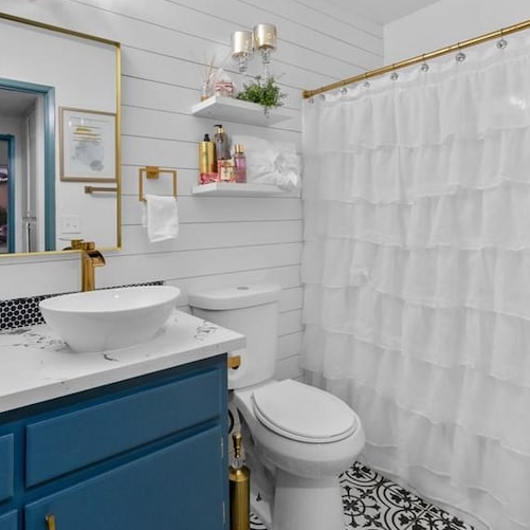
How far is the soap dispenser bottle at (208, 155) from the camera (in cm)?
202.0
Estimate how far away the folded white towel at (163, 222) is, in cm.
183.7
